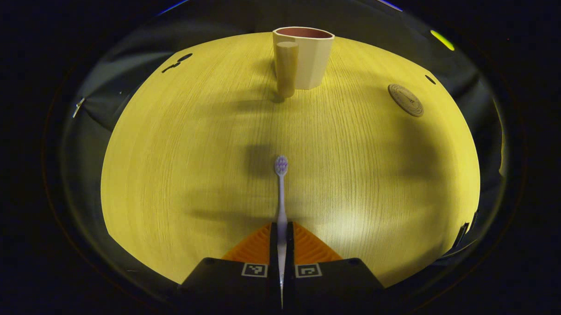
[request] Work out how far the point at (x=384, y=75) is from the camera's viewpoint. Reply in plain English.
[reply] It's 21.8 centimetres away.
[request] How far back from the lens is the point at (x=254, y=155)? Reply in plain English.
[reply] That's 16.2 centimetres.
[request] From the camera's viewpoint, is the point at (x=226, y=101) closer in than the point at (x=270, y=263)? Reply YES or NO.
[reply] NO
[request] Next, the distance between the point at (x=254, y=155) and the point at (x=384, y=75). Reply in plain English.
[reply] approx 33.2 centimetres
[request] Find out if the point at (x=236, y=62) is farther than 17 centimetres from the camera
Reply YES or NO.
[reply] YES
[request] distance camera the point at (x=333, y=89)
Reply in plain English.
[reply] Roughly 19.6 centimetres.
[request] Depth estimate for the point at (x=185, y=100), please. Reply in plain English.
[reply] 19.4 centimetres from the camera.
